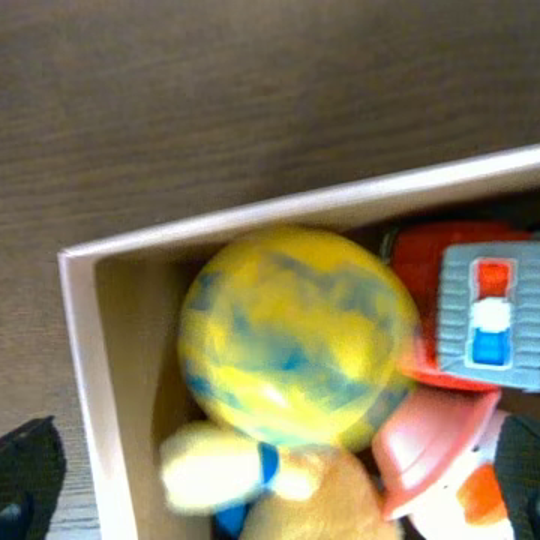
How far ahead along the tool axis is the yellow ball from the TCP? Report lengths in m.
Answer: 0.046
